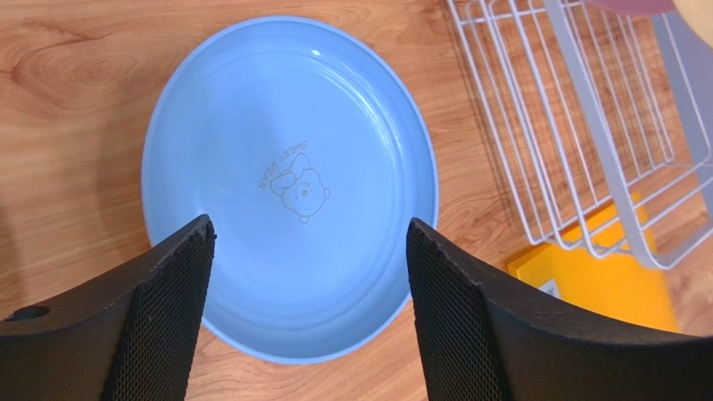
Moving straight along its axis, the tool tip reaches the level of the light blue round plate at (287,149) after 11.7 cm.
With the gripper as reference, the rack at (597,116) sits to the right.
Compared with the jaws, the light blue round plate at (287,149) is off to the left.
